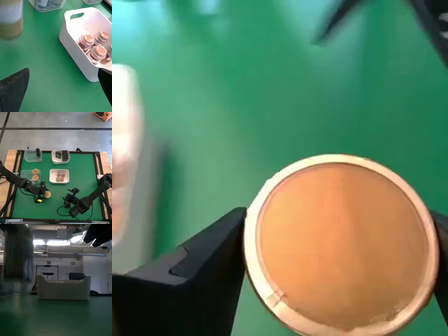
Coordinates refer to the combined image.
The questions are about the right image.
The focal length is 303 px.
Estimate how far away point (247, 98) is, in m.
0.34
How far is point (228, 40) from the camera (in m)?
0.40
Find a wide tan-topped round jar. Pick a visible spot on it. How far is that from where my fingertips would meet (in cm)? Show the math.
Where the fingertips would meet: at (325, 224), depth ~ 11.0 cm
Wide tan-topped round jar: at (342, 244), depth ~ 8.8 cm
Forward = object depth - fingertip depth = 8.8 - 11.0 = -2.2 cm
Right of the fingertips ~ 0.3 cm
Down from the fingertips ~ 0.2 cm
Distance = sqrt(forward**2 + right**2 + down**2) = sqrt((-2.2)**2 + 0.3**2 + 0.2**2) = 2.2 cm
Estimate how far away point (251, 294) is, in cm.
23.1
